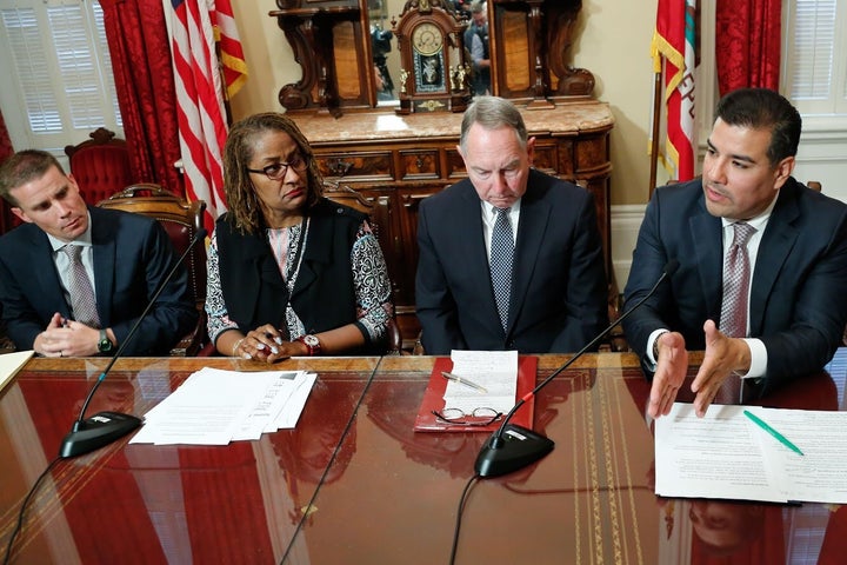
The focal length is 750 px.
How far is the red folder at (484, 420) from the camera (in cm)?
158.3
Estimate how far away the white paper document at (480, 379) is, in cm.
164.8
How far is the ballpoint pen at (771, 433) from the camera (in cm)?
135.7
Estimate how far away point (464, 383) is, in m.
1.645
